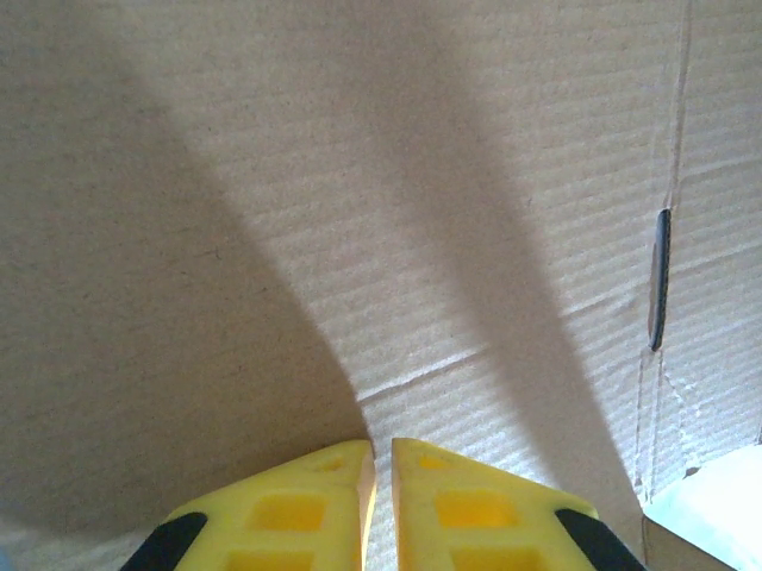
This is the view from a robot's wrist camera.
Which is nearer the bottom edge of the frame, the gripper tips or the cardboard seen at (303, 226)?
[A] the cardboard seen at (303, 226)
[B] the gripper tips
B
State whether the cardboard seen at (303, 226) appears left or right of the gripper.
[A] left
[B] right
A
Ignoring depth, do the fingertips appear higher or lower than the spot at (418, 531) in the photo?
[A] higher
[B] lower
A
